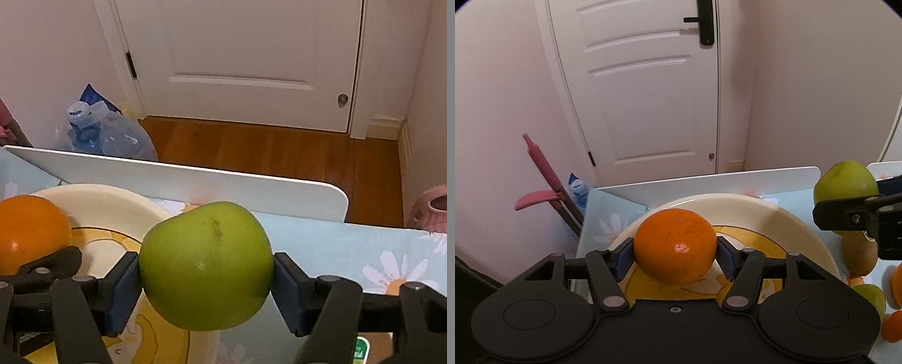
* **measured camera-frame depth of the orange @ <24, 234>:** 19.3cm
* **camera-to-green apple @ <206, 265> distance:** 11.5cm
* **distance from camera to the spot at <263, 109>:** 133.3cm
